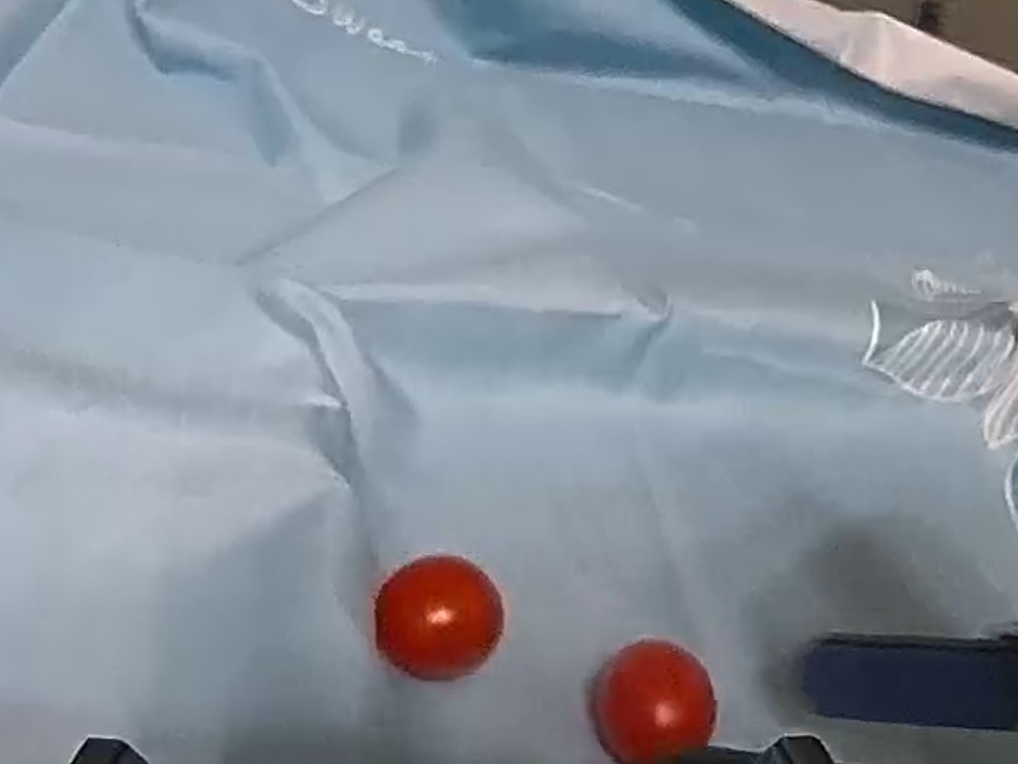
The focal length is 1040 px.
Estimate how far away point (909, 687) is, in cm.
20.0
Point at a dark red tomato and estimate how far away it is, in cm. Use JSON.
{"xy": [432, 614], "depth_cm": 22.0}
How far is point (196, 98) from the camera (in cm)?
39.6
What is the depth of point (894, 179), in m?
0.520
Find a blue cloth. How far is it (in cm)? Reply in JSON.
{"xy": [171, 203], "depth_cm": 33.8}
